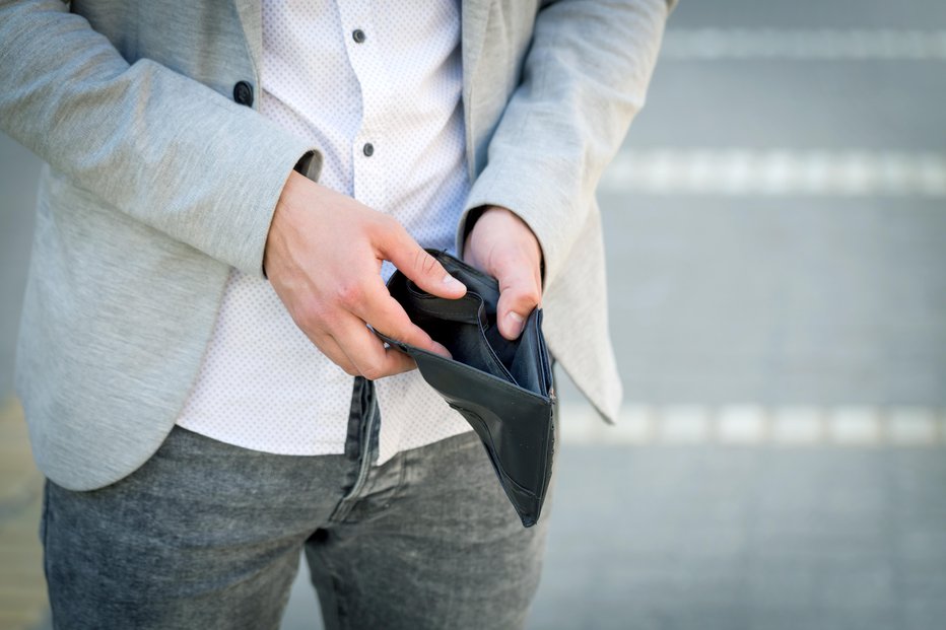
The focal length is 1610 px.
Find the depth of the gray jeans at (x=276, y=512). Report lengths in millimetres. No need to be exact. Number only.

1114

